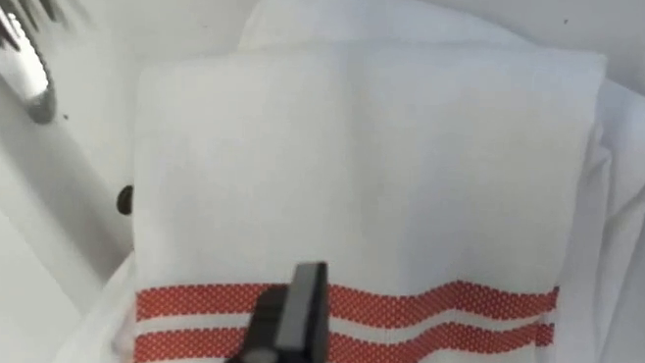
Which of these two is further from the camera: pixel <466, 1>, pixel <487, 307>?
pixel <466, 1>
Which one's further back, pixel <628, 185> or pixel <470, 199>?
pixel <628, 185>
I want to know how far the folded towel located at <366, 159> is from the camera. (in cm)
20.7
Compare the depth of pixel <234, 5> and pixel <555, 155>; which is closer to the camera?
pixel <555, 155>
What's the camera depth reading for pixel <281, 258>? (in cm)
21.3
